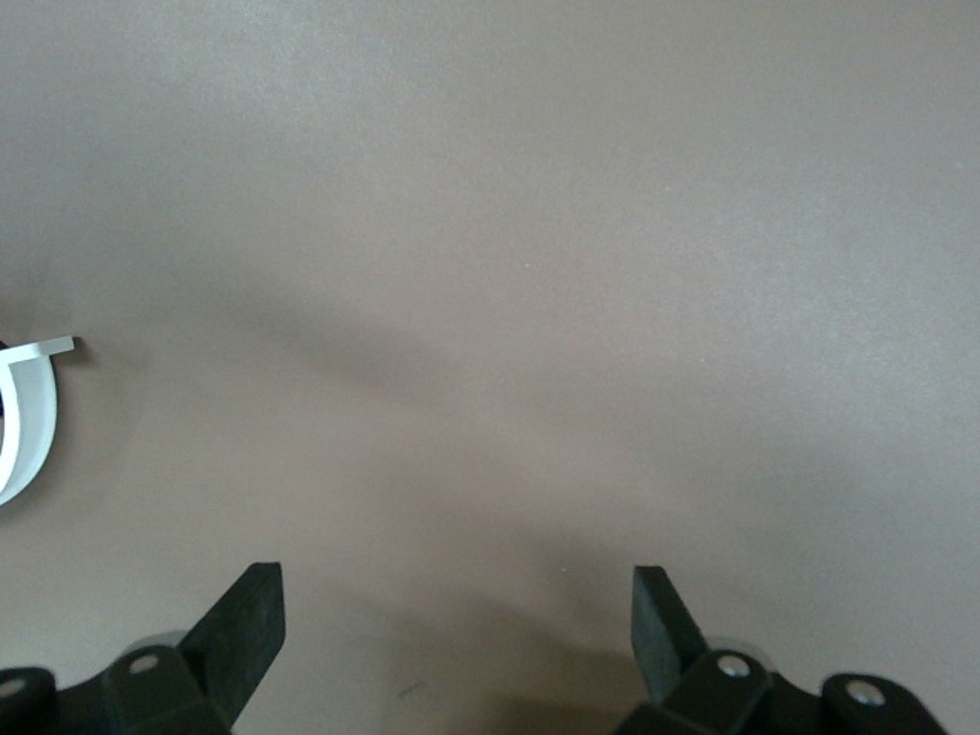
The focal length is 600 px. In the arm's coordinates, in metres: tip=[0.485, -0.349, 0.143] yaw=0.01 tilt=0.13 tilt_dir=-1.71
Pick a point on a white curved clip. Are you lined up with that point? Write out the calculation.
White curved clip: pixel (28, 391)
Where the gripper would land: (480, 432)
Error right in the picture: about -0.224 m
Error up in the picture: about 0.030 m
Picture right, in the arm's axes = (cos(yaw), sin(yaw)) = (cos(0.01), sin(0.01)) = (1.000, 0.010)
Picture up, in the arm's axes = (-sin(yaw), cos(yaw)) = (-0.010, 1.000)
Move = error right * picture right + error up * picture up = -0.224 * (1.000, 0.010) + 0.030 * (-0.010, 1.000) = (-0.224, 0.028) m
Target = tip + move = (0.485, -0.349) + (-0.224, 0.028) = (0.261, -0.321) m
Distance to move = sqrt((-0.224)^2 + 0.028^2) = 0.226 m
Lined up (within 0.02 m)? 0.226 >= 0.02, so no
